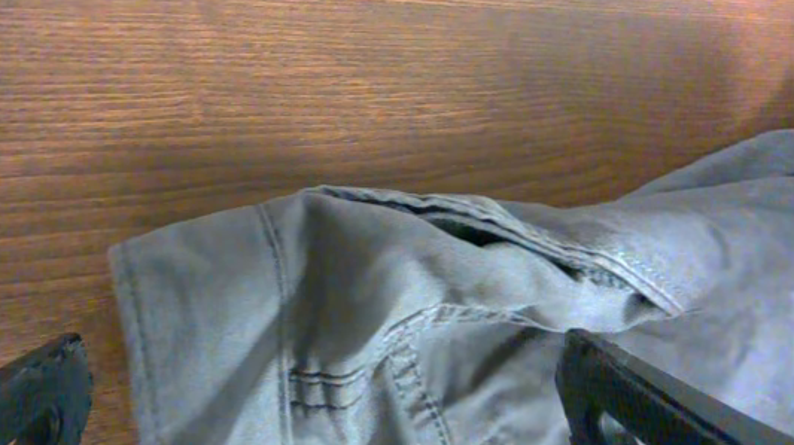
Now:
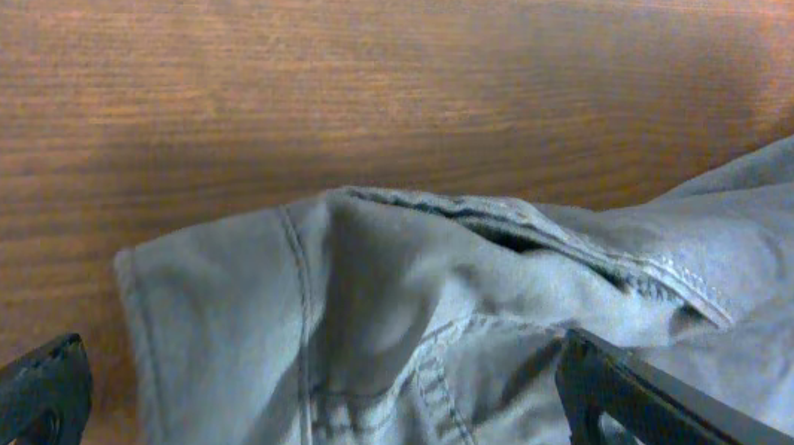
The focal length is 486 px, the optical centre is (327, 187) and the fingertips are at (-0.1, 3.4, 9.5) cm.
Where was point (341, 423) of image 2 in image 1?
[317, 403]
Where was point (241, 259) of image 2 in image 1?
[224, 252]
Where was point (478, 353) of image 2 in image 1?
[449, 340]
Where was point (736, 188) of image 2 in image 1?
[699, 186]
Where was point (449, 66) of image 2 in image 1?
[426, 70]
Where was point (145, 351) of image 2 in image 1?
[135, 336]
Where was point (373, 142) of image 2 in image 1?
[353, 143]
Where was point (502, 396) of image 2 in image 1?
[472, 380]
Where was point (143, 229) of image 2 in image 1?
[136, 225]
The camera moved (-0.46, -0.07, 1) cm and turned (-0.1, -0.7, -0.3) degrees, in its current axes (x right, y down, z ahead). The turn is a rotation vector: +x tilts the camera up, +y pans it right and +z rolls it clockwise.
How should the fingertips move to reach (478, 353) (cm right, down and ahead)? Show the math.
Same point in image 1: (449, 340)
Lens distortion: small
Without the rotation = (449, 340) rotated by (0.1, 0.7, 0.3) degrees = (454, 340)
Parallax in x = 454 - 478 = -24 px
Pixels from centre = 454 - 327 = 127 px
Depth = (focal length * move right - pixels from centre * move ahead) / parallax = (486 * (-0.46) - 127 * 1) / (-24) = (-223.56 - 127) / (-24) = -350.56 / (-24) = 14.6 cm
Right of the camera = (x - centre x) * depth / focal length = (478 - 327) * 14.6 / 486 = 4.5 cm
Down from the camera = (y - centre y) * depth / focal length = (353 - 187) * 14.6 / 486 = 5.0 cm
Offset = (right, down, depth) - fingertips = (4.5, 5.0, 14.6) - (-0.1, 3.4, 9.5) = (4.6, 1.6, 5.1) cm
Between the fingers? no
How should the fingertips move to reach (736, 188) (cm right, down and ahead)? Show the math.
Same point in image 1: (699, 186)
Lens distortion: small
Without the rotation = (699, 186) rotated by (0.1, 0.7, 0.3) degrees = (709, 187)
Parallax in x = 709 - 736 = -27 px
Pixels from centre = 709 - 327 = 382 px
Depth = (focal length * move right - pixels from centre * move ahead) / parallax = (486 * (-0.46) - 382 * 1) / (-27) = (-223.56 - 382) / (-27) = -605.56 / (-27) = 22.4 cm
Right of the camera ≈ 19.2 cm
Down from the camera ≈ 0.0 cm
Offset = (right, down, depth) - fingertips = (19.2, 0.0, 22.4) - (-0.1, 3.4, 9.5) = (19.3, -3.4, 12.9) cm
Between the fingers? no
